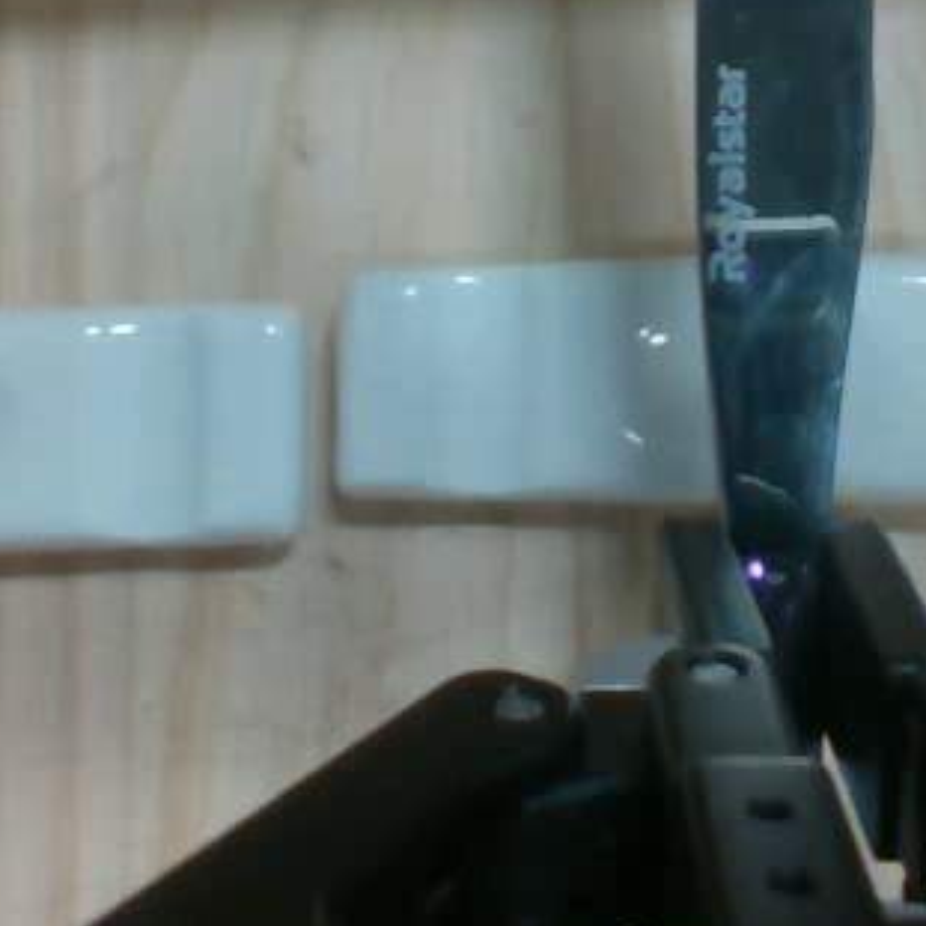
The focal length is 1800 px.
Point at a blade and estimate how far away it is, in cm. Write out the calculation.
Pixel: (778, 84)
Opposite edges: (698, 113), (870, 113)
Size in the image = 870 - 698 = 172 px
Real size ≈ 1.7 cm
Distance from the camera = focal length × real size / size in the image = 1800 × 1.7 / 172 = 17.8 cm
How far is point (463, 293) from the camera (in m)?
0.252
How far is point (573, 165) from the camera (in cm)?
26.3
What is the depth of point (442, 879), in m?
0.119
